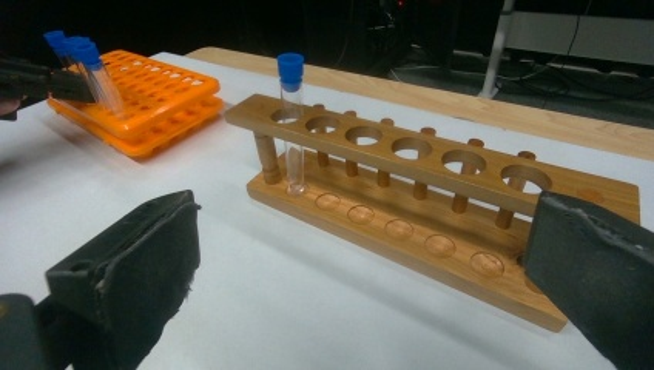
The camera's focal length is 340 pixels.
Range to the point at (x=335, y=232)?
about 254 millimeters
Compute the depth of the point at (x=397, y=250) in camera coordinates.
about 226 millimeters
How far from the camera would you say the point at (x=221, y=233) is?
about 269 millimeters
